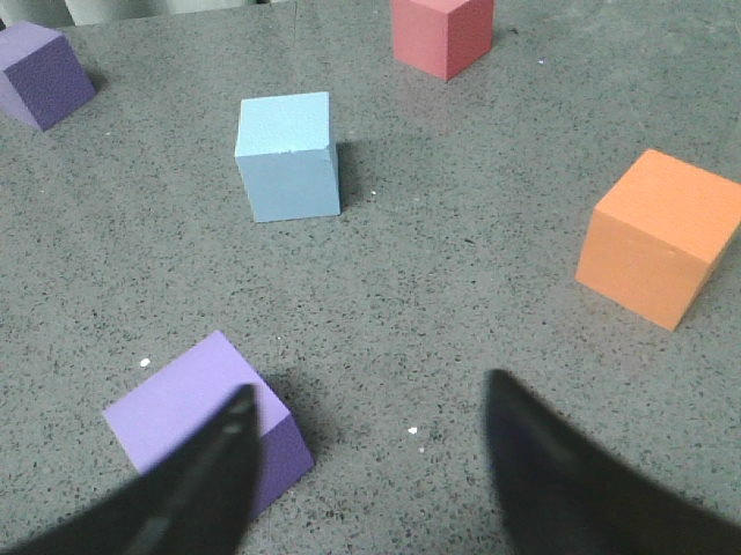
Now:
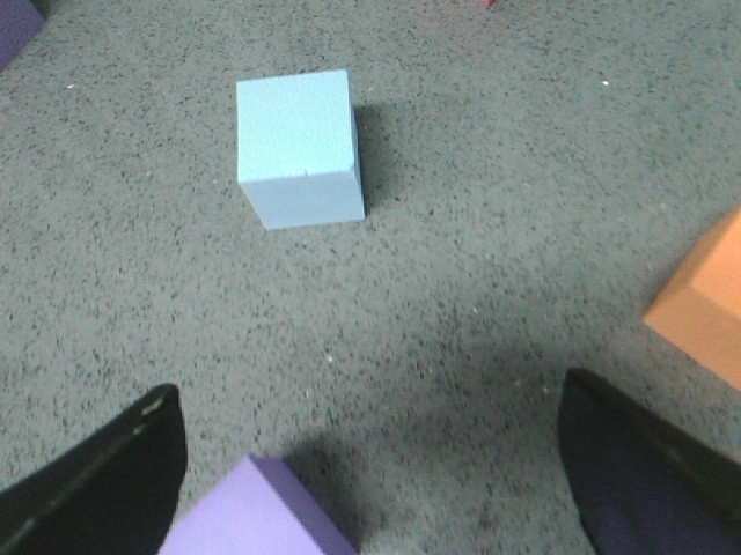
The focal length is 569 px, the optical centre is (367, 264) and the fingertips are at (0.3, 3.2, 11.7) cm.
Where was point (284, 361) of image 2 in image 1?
[261, 314]
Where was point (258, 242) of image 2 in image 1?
[248, 231]
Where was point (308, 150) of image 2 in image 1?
[292, 137]
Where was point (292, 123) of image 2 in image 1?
[282, 121]
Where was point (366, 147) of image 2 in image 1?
[344, 168]
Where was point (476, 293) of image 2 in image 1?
[432, 263]
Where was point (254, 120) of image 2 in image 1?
[252, 120]
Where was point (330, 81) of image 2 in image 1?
[314, 98]
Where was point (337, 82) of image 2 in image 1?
[320, 98]
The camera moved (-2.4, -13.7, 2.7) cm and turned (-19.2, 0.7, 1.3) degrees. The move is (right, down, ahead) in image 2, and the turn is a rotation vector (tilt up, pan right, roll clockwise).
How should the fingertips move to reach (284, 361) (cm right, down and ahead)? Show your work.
Match in image 1: (261, 314)
Lens distortion: small
Without the rotation = (261, 314) rotated by (19.2, -0.7, -1.3) degrees = (250, 123)
Parallax in y = 123 - 361 = -238 px
Pixels from centre = 123 - 264 = -141 px
Depth = (focal length * move down - pixels from centre * move ahead) / parallax = (569 * (-13.7) - (-141) * 2.7) / (-238) = (-7795.3 - (-380.7)) / (-238) = -7414.6 / (-238) = 31.2 cm
Right of the camera = (x - centre x) * depth / focal length = (284 - 367) * 31.2 / 569 = -4.6 cm
Down from the camera = (y - centre y) * depth / focal length = (361 - 264) * 31.2 / 569 = 5.3 cm
From the fingertips = (right, down, depth) - fingertips = (-4.6, 5.3, 31.2) - (0.3, 3.2, 11.7) = (-4.9, 2.1, 19.5) cm
If I closed now, would that point be between the fingertips? no
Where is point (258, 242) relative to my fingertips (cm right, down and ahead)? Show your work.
Match in image 1: (248, 231)
Lens distortion: small
Without the rotation = (248, 231) rotated by (19.2, -0.7, -1.3) degrees = (228, 31)
Parallax in y = 31 - 242 = -211 px
Pixels from centre = 31 - 264 = -233 px
Depth = (focal length * move down - pixels from centre * move ahead) / parallax = (569 * (-13.7) - (-233) * 2.7) / (-211) = (-7795.3 - (-629.1)) / (-211) = -7166.2 / (-211) = 34.0 cm
Right of the camera = (x - centre x) * depth / focal length = (258 - 367) * 34.0 / 569 = -6.5 cm
Down from the camera = (y - centre y) * depth / focal length = (242 - 264) * 34.0 / 569 = -1.3 cm
From the fingertips = (right, down, depth) - fingertips = (-6.5, -1.3, 34.0) - (0.3, 3.2, 11.7) = (-6.8, -4.5, 22.3) cm
If I closed now, would that point be between the fingertips? no
